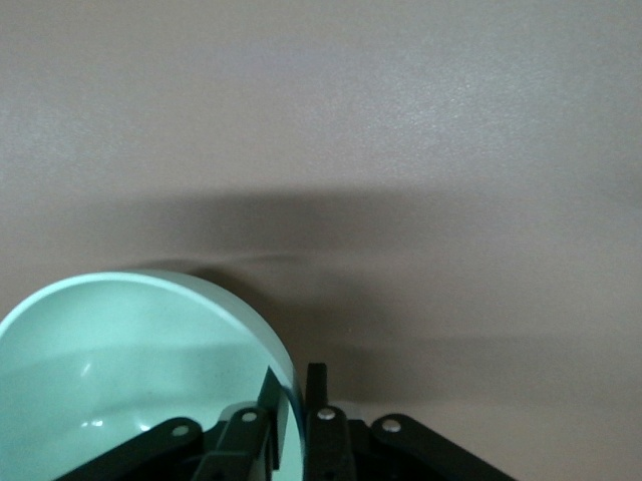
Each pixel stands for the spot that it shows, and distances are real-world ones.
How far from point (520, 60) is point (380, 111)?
0.189 ft

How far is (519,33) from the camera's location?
0.150 m

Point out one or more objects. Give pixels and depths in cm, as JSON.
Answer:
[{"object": "bowl", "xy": [121, 372], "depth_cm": 18.2}]

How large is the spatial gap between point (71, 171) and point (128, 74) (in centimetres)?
5.3

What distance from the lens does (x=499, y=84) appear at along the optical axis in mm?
155

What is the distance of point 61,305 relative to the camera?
0.513 feet

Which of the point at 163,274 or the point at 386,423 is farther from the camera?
the point at 163,274

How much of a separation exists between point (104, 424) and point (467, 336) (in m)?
0.175

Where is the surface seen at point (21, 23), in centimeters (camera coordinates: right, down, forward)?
(-13.2, -9.6, 16.9)

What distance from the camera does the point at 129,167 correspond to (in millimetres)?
177

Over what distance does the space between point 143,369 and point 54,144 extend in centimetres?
11.3

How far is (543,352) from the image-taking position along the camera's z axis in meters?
0.174

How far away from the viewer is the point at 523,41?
151 mm

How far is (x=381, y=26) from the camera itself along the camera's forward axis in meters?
0.155

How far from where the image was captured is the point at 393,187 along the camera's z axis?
16.7 centimetres

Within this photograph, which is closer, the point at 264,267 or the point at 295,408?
the point at 295,408

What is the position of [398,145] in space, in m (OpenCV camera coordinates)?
(0.032, -0.041, 0.163)
